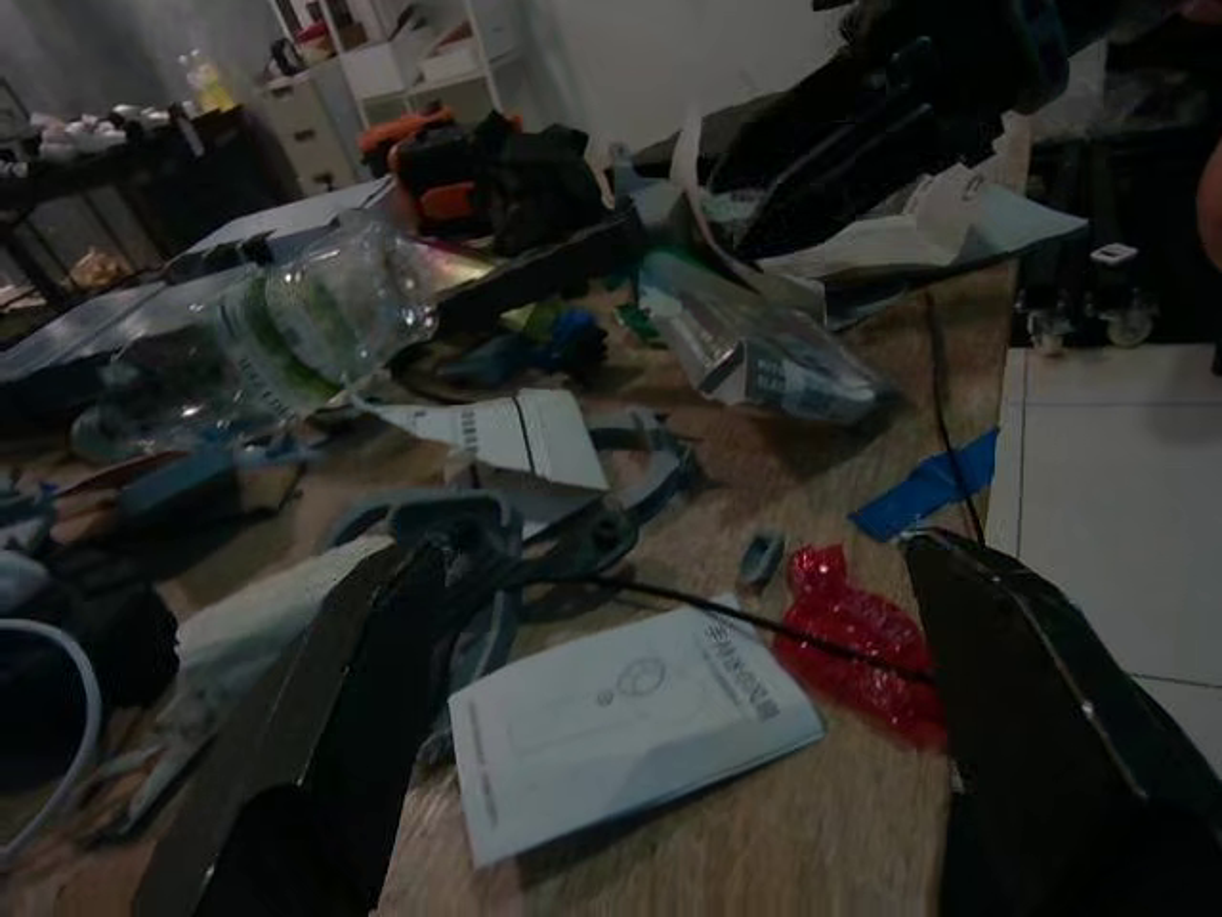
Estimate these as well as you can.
the paper slip measured length (millimetres) = 88
distance from the red wrapper to the paper slip (millimetres) = 66
